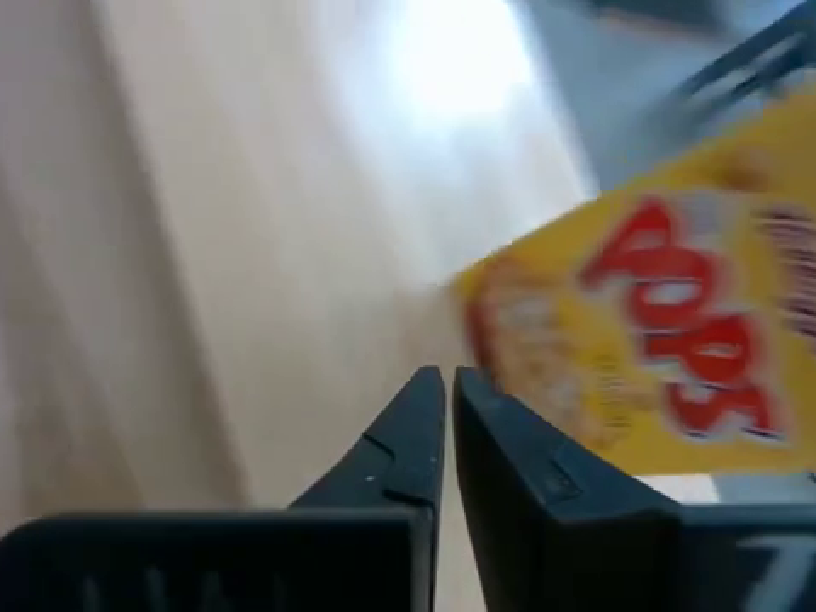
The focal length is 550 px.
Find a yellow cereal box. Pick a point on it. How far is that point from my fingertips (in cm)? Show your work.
Where the fingertips would meet: pixel (462, 396), depth ≈ 10.9 cm
Yellow cereal box: pixel (713, 320), depth ≈ 13.4 cm
Forward = object depth - fingertip depth = 13.4 - 10.9 = 2.5 cm
Right of the fingertips ≈ 6.4 cm
Down from the fingertips ≈ -1.4 cm
Total distance = √(forward² + right² + down²) = √(2.5² + 6.4² + (-1.4)²) = 7.0 cm
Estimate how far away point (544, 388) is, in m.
0.17
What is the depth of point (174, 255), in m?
0.15
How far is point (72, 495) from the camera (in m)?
0.16
